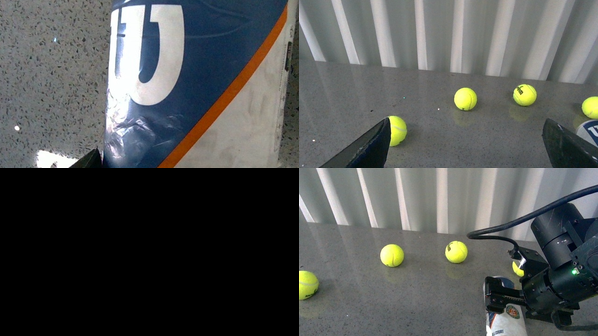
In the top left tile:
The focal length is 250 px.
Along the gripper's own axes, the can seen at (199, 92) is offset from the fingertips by 0.2 cm to the left, 3.5 cm up and 1.1 cm back.
